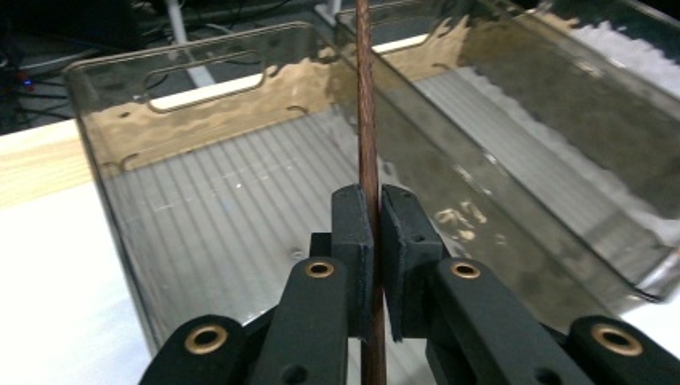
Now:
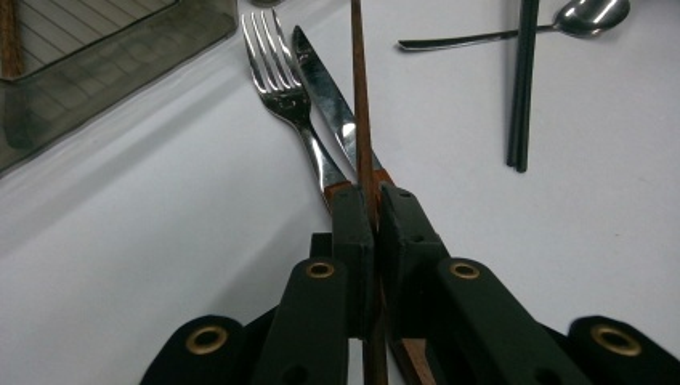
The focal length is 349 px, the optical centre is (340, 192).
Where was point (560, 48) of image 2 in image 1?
out of view
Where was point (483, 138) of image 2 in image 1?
out of view
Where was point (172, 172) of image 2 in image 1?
out of view
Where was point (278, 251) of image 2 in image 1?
out of view
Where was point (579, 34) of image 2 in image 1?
out of view
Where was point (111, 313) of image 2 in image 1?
out of view
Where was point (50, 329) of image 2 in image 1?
out of view
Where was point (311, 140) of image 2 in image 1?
out of view
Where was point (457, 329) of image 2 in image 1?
on the gripper
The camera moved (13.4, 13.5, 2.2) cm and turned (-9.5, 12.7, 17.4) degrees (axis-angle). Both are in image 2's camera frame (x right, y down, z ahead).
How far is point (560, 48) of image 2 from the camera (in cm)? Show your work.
Match in image 1: out of view, so can't triangulate
Depth by eye ≈ 24.1 cm
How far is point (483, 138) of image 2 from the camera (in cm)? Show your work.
Match in image 1: out of view, so can't triangulate
Depth by eye ≈ 18.7 cm
